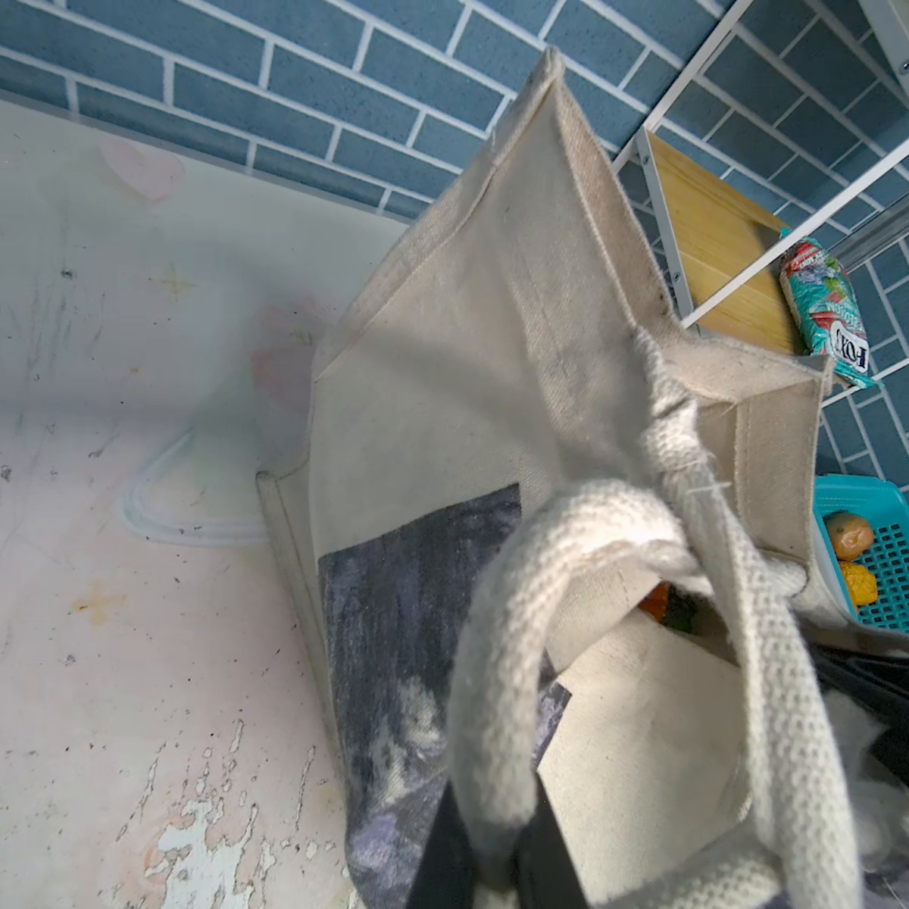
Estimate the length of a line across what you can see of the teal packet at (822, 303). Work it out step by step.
Actual size: about 15.9 cm
Edge pixels: (796, 242), (860, 388)
Apparent size = sqrt((860 - 796)^2 + (388 - 242)^2) = 159 px
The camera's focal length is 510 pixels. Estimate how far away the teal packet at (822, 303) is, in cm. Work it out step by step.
Depth = focal length * actual size / apparent size = 510 * 15.9 / 159 = 51.0 cm
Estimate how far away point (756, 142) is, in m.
0.554
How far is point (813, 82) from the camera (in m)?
0.501
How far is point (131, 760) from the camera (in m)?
0.283
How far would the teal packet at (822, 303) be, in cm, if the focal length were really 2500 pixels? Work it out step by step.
Depth = focal length * actual size / apparent size = 2500 * 15.9 / 159 = 250.0 cm
